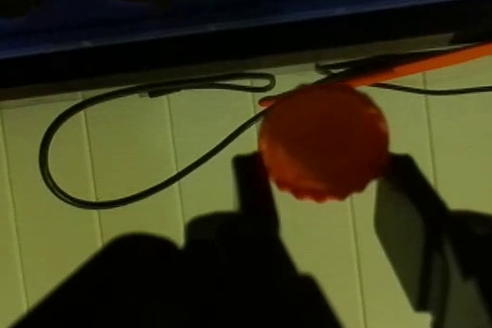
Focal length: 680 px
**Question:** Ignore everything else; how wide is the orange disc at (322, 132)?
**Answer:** 1.2 inches.

